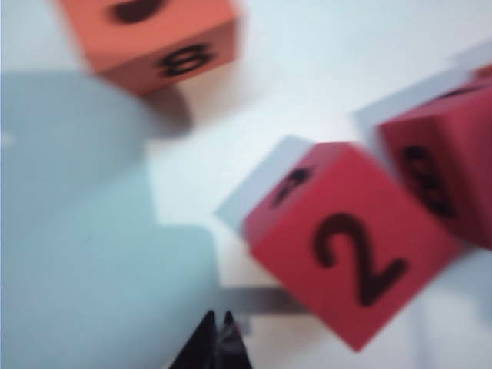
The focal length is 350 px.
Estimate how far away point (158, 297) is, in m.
0.16
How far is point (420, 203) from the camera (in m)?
0.15
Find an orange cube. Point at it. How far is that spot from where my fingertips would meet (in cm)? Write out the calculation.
Where the fingertips would meet: at (218, 325), depth: about 9.5 cm
Orange cube: at (146, 45), depth: about 10.2 cm
Forward = object depth - fingertip depth = 10.2 - 9.5 = 0.7 cm
Right of the fingertips: about -2.2 cm
Down from the fingertips: about -7.8 cm
Straight-line distance = sqrt(forward^2 + right^2 + down^2) = sqrt(0.7^2 + (-2.2)^2 + (-7.8)^2) = 8.1 cm
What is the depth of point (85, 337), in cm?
16.2
